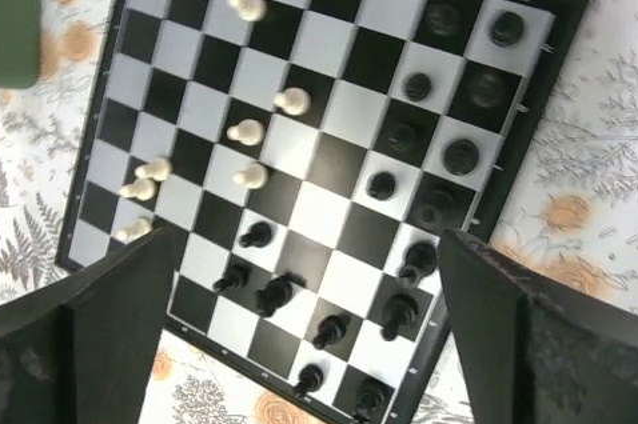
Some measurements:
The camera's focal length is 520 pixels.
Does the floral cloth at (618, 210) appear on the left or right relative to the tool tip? right
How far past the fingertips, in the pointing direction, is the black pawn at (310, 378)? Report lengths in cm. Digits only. 3.0
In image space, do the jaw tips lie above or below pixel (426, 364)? above
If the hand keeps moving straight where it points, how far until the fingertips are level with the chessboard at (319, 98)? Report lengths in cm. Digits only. 15.1
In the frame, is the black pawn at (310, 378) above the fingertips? no
